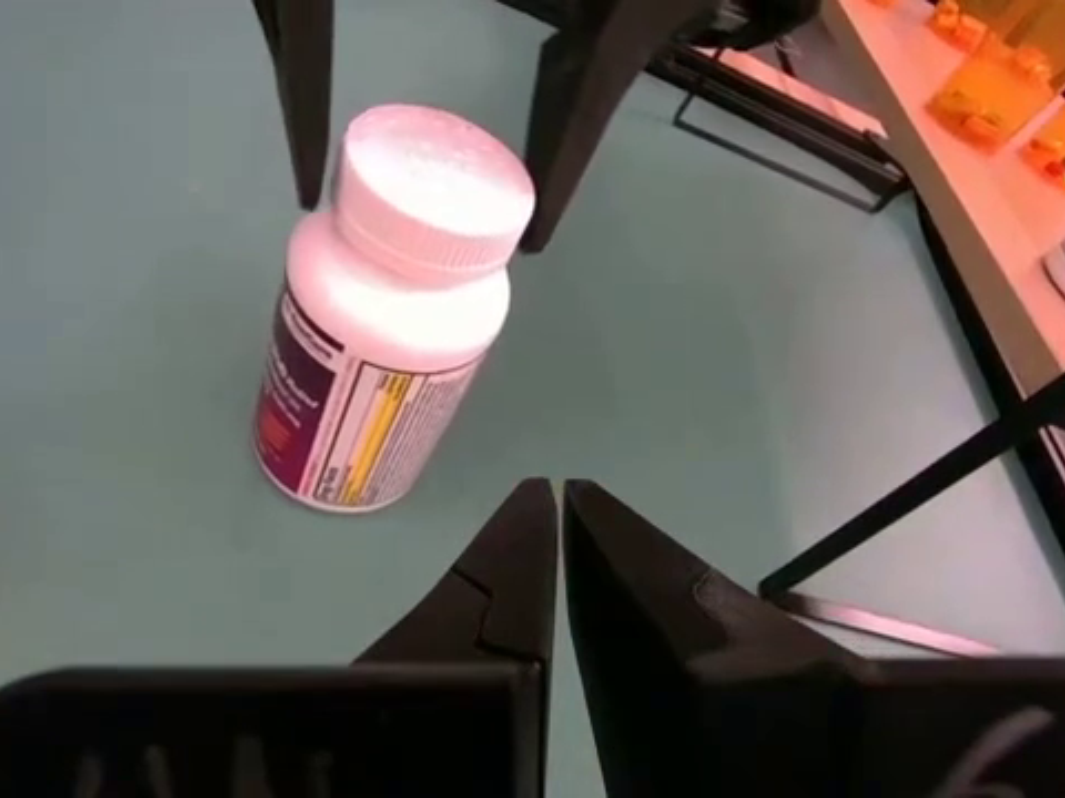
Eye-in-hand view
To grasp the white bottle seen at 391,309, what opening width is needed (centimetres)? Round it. ~6 centimetres.
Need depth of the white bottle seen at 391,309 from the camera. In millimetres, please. ~183 millimetres.
